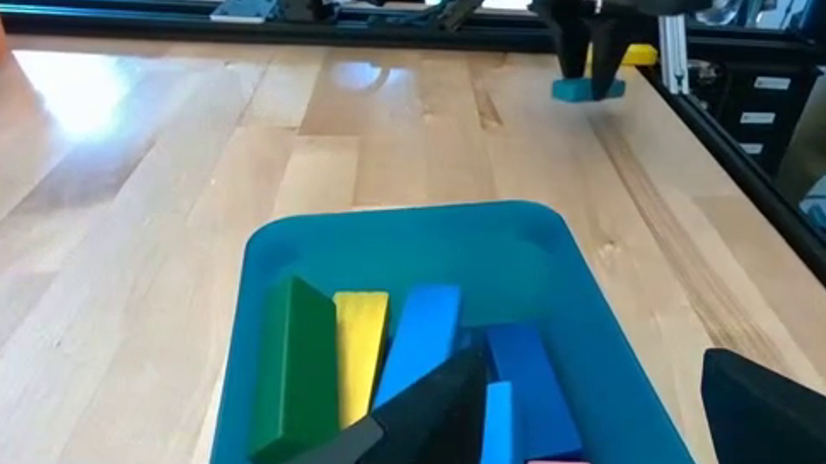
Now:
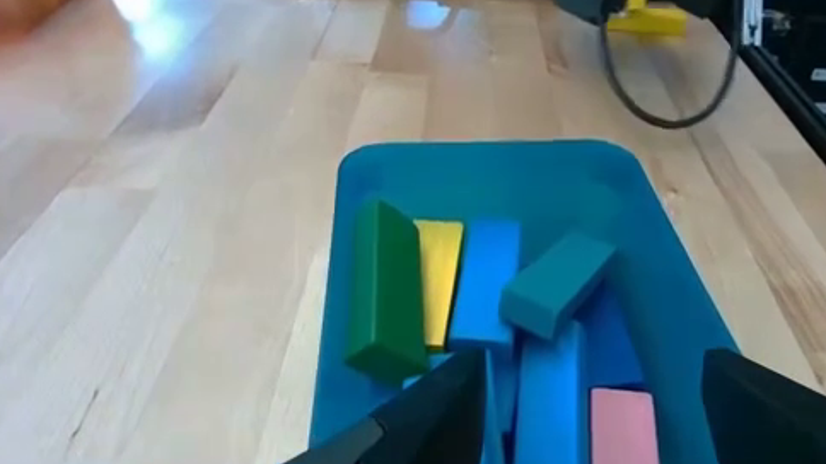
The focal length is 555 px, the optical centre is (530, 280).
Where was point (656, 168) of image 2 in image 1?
[592, 220]
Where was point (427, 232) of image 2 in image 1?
[347, 306]
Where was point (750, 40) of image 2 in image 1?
[677, 88]
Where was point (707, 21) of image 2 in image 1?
[634, 70]
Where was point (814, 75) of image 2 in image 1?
[743, 119]
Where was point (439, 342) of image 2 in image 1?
[359, 420]
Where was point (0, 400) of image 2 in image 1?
out of view
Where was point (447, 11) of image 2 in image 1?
[379, 71]
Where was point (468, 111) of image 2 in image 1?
[400, 172]
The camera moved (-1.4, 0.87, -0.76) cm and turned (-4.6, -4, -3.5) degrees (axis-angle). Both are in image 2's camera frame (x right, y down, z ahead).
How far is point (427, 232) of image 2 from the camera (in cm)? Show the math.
Same point in image 1: (347, 306)
Lens distortion: small
With the camera's turn undone = (347, 306) rotated by (4.6, 4, 3.5) degrees = (389, 252)
Disparity in x = 389 - 427 = -38 px
Pixels from centre = 389 - 530 = -141 px
Depth = (focal length * move right - pixels from centre * move ahead) / disparity = (555 * (-1.4) - (-141) * (-0.76)) / (-38) = (-777 - 107.16) / (-38) = -884.16 / (-38) = 23.3 cm
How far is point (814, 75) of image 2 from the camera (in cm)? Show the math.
Same point in image 1: (743, 119)
Lens distortion: small
With the camera's turn undone = (743, 119) rotated by (4.6, 4, 3.5) degrees = (807, 79)
Disparity in x = 807 - 814 = -7 px, too small to triangulate
Depth: about 65.8 cm
